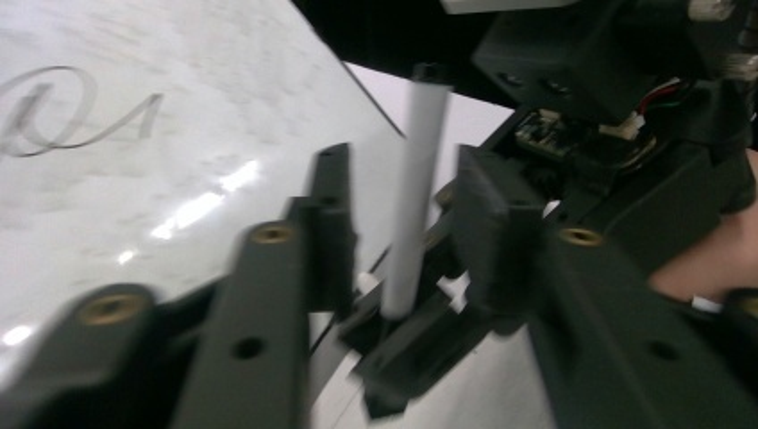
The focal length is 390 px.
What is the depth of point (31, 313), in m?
0.149
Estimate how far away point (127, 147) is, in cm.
18.6
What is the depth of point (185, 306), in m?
0.071
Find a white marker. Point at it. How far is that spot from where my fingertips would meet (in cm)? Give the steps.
Where the fingertips would meet: pixel (396, 197), depth ≈ 10.8 cm
White marker: pixel (415, 204), depth ≈ 10.8 cm
Ahead = object depth − fingertip depth = 10.8 − 10.8 = 0.0 cm
Right of the fingertips ≈ 0.5 cm
Down from the fingertips ≈ 0.2 cm
Distance = √(ahead² + right² + down²) = √(0.0² + 0.5² + 0.2²) = 0.5 cm
